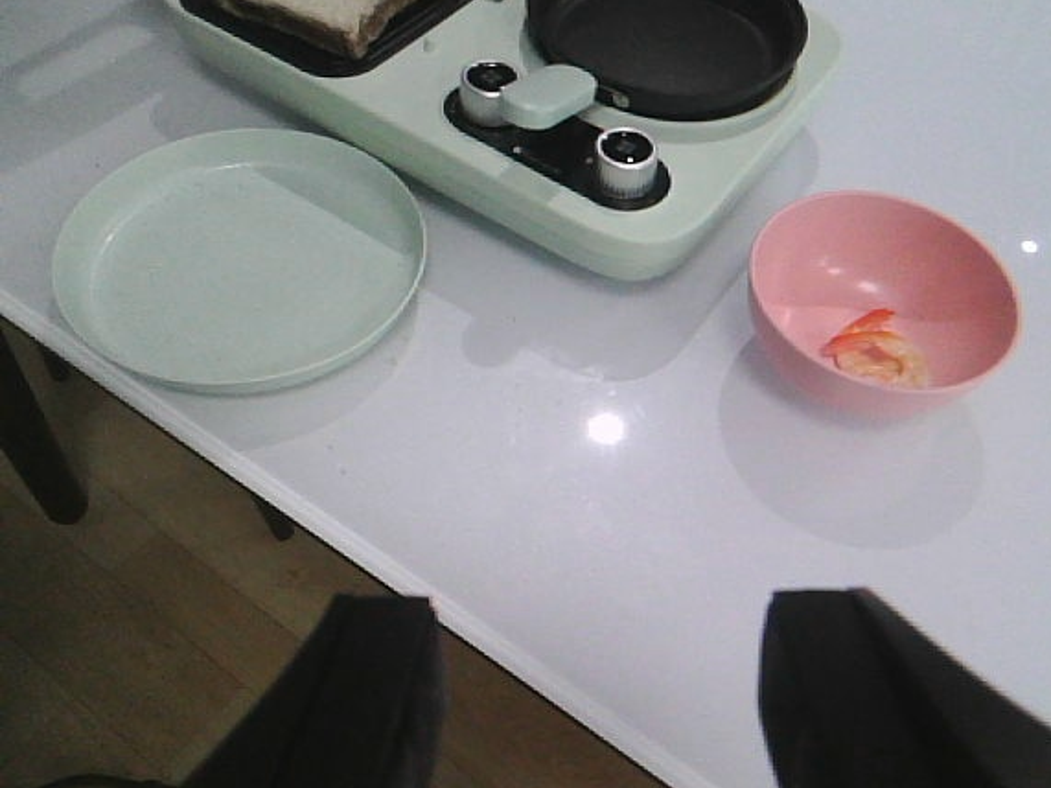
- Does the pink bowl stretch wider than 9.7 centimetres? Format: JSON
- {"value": true}
